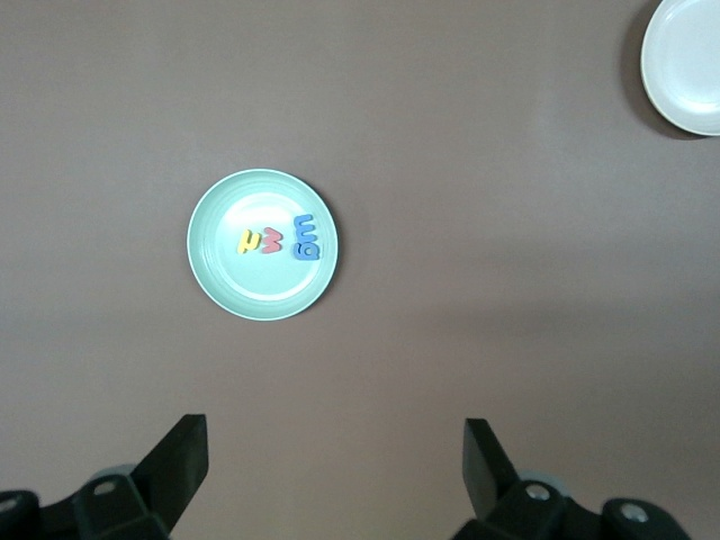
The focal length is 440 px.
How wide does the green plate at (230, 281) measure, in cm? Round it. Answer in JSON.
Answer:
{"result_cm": 20}
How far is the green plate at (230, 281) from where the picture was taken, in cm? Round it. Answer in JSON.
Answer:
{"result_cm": 60}
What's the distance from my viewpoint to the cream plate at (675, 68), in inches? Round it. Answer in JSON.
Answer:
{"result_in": 21}
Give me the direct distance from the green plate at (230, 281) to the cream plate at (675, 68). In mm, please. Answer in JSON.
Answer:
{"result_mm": 637}
